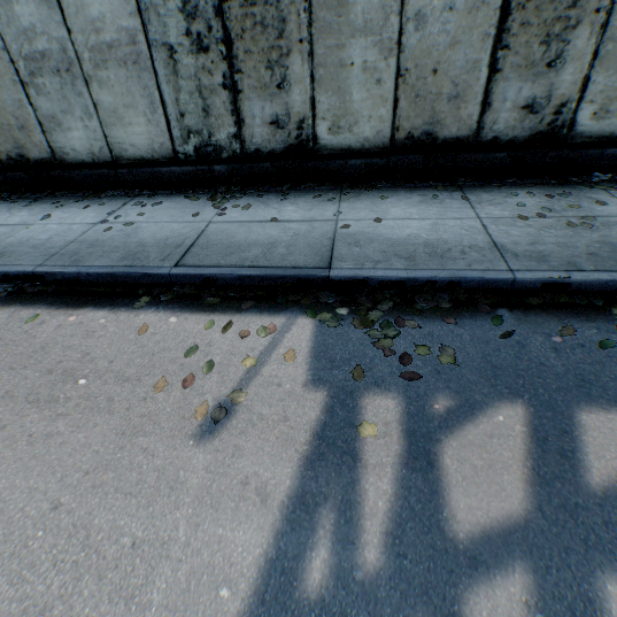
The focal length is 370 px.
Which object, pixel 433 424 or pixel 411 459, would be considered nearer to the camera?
pixel 411 459

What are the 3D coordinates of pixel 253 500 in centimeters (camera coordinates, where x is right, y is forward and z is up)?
(-35, 224, -120)

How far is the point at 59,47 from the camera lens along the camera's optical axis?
564 centimetres

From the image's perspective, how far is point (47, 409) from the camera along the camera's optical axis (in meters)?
2.89

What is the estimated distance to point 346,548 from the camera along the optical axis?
6.61ft

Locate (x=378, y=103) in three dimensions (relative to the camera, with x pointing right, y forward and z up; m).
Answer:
(1.03, 5.66, 3.06)

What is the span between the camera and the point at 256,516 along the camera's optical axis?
2.17 m

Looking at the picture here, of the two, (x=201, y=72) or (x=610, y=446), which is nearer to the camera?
(x=610, y=446)

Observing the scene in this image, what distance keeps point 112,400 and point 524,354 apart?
11.4 feet

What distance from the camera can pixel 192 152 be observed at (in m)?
6.36

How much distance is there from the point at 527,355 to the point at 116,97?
691 cm

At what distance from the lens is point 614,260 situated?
13.0ft

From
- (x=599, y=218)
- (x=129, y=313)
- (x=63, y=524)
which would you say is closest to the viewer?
(x=63, y=524)

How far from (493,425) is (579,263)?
233 cm

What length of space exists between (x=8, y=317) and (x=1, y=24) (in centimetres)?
494

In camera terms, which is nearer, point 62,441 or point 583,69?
point 62,441

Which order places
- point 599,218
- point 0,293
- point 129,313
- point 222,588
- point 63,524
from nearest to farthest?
point 222,588, point 63,524, point 129,313, point 0,293, point 599,218

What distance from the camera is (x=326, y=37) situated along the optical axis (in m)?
5.25

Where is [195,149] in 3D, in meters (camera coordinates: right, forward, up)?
(-1.97, 6.33, 2.74)

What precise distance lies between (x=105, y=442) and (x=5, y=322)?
2.46 m

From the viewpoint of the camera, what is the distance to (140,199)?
21.2 ft

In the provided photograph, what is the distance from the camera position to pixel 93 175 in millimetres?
6758

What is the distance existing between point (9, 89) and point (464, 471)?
28.1 feet
